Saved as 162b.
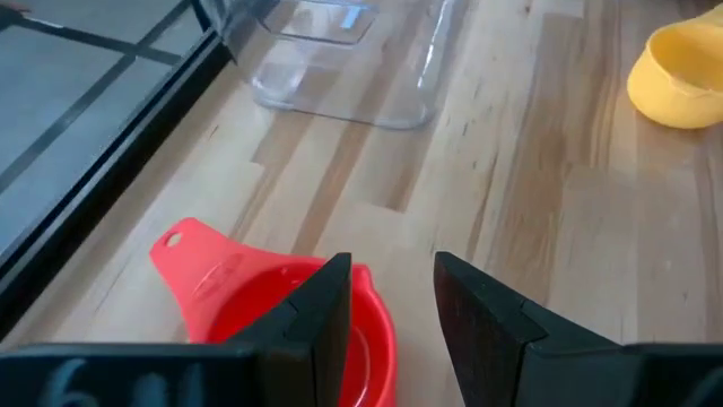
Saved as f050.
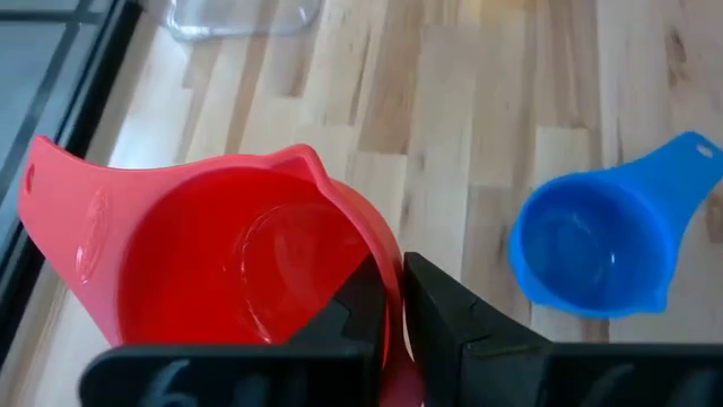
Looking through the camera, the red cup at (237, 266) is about 5 inches away.
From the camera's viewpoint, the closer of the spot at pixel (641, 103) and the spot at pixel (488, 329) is the spot at pixel (488, 329).
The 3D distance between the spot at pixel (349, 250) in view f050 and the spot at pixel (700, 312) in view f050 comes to 9 inches.
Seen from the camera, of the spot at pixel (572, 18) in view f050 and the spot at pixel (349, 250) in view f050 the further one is the spot at pixel (572, 18) in view f050.
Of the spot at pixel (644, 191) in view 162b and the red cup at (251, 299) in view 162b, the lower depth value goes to the red cup at (251, 299) in view 162b.
